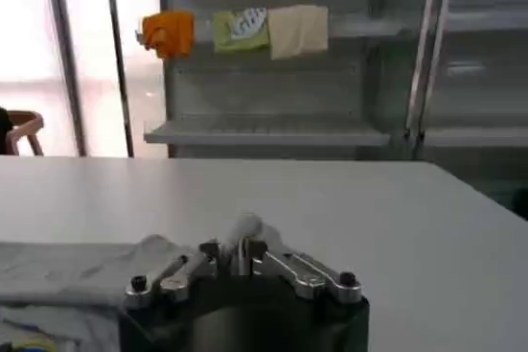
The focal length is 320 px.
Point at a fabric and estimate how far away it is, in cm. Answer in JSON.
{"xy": [167, 26], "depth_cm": 109.2}
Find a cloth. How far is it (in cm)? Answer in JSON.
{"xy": [296, 22], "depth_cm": 103.5}
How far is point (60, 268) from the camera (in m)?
0.31
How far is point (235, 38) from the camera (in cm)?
107.0
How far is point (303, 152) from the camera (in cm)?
149.3
